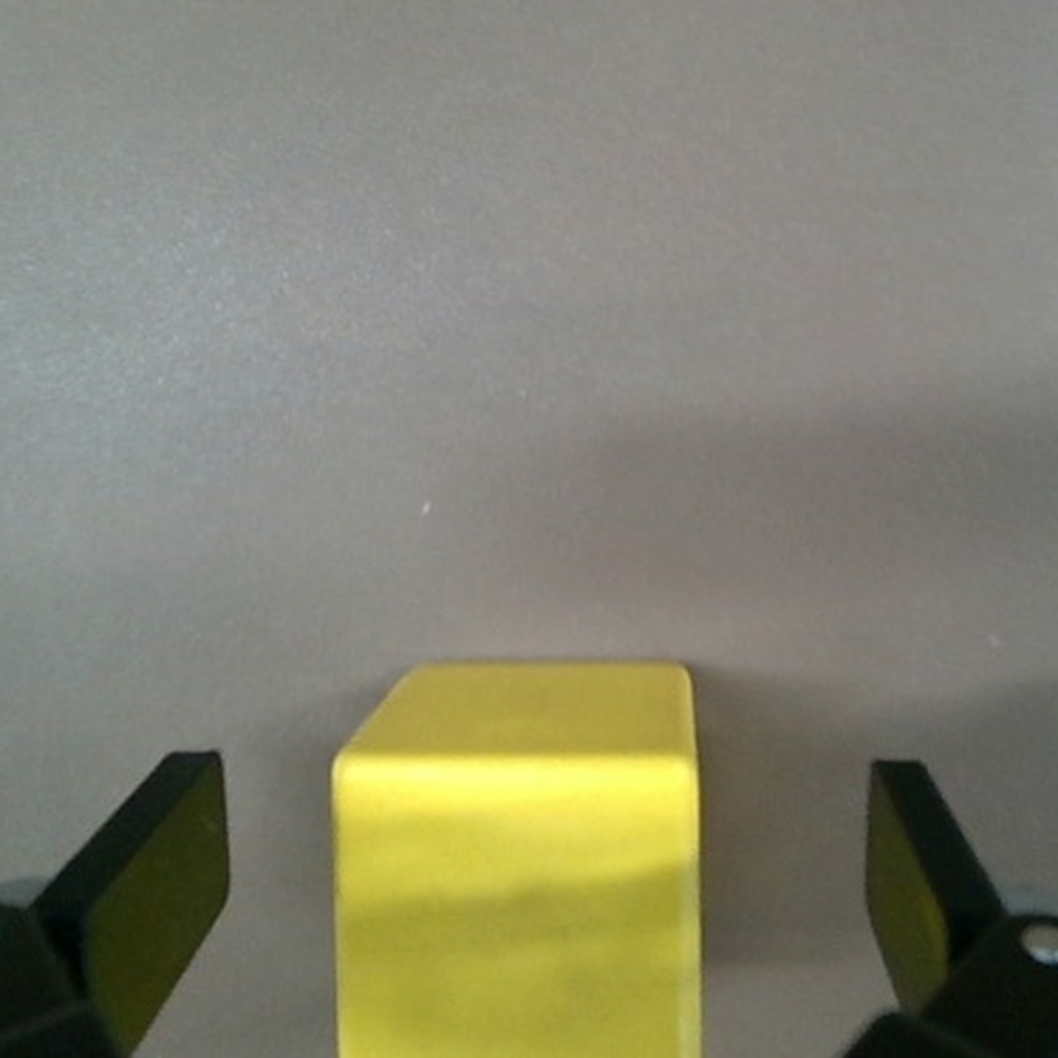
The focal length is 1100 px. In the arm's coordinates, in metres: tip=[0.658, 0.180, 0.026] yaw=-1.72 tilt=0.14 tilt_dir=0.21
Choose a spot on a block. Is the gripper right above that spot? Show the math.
Block: at (516, 867)
Where the gripper would land: (557, 787)
Offset right in the picture ≈ -0.004 m
Offset up in the picture ≈ -0.004 m
Picture right, in the arm's axes = (cos(yaw), sin(yaw)) = (cos(-1.72), sin(-1.72)) = (-0.149, -0.989)
Picture up, in the arm's axes = (-sin(yaw), cos(yaw)) = (0.989, -0.149)
Move = offset right × picture right + offset up × picture up = -0.004 × (-0.149, -0.989) + (-0.004) × (0.989, -0.149) = (-0.003, 0.005) m
Target = tip + move = (0.658, 0.180) + (-0.003, 0.005) = (0.655, 0.185) m
Distance to move = √((-0.003)² + 0.005²) = 0.006 m
Lined up (within 0.02 m)? 0.006 < 0.02, so yes
